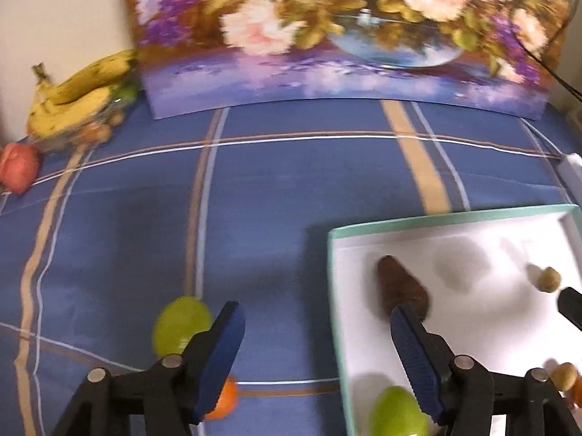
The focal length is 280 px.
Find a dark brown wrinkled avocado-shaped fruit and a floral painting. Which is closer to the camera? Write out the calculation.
Dark brown wrinkled avocado-shaped fruit: pixel (399, 286), depth: about 17.4 cm
Floral painting: pixel (246, 8), depth: about 21.3 cm
Compare the depths: 17.4 < 21.3
Closer to the camera: dark brown wrinkled avocado-shaped fruit
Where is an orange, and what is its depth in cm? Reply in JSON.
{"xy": [226, 405], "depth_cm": 14.2}
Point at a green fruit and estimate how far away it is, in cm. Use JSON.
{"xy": [399, 425], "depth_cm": 12.7}
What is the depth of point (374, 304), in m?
0.194
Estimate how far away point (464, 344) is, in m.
0.178
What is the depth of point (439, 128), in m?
0.288
